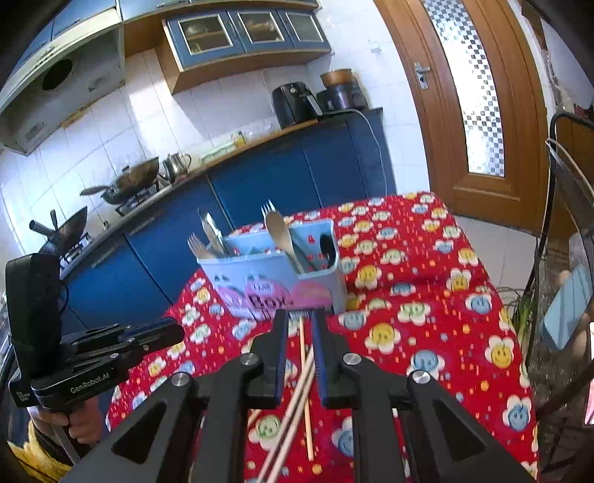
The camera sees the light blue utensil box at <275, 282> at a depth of 27.4 cm.
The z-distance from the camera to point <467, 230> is 113.2 cm.
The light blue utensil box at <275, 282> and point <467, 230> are 140.4 cm apart.
